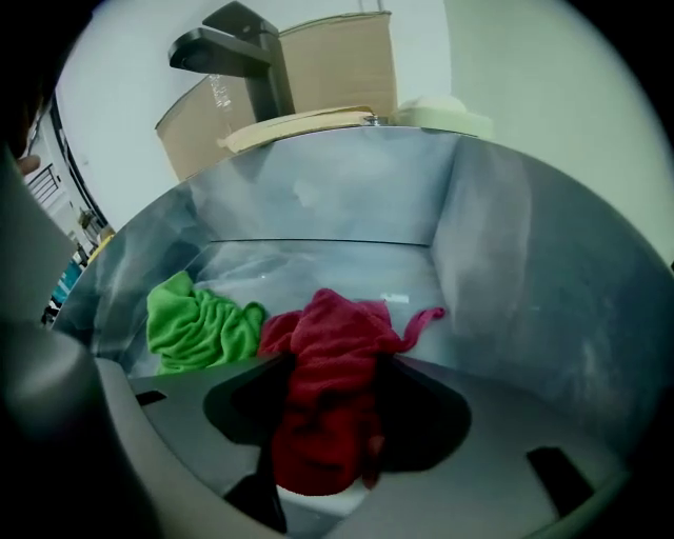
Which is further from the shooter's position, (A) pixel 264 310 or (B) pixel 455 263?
(A) pixel 264 310

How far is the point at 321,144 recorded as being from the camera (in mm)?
126

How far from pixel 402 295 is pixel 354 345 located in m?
0.08

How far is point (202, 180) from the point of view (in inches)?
6.71

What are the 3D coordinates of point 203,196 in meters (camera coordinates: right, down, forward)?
(-0.212, -0.121, 0.192)

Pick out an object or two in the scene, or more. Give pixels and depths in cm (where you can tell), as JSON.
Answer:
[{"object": "black faucet", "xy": [248, 53]}, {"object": "steel sink", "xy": [338, 200], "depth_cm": 16.7}, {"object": "crumpled red towel", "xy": [331, 322], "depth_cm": 9.8}, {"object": "green towel", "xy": [194, 322]}]

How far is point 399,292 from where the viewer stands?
152 mm

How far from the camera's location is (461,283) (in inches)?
4.35

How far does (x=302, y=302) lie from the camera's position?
0.512ft

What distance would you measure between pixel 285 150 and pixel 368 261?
0.494 feet

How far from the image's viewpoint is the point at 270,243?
0.23m

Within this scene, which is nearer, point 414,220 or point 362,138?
point 362,138

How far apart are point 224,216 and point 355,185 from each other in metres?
0.21

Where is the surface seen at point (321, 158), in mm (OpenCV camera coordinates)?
(-16, -113, 136)

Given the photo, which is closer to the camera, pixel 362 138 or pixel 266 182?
pixel 362 138

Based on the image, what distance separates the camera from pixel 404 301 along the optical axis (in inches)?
5.70

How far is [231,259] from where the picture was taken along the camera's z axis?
0.740ft

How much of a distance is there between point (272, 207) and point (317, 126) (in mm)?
113
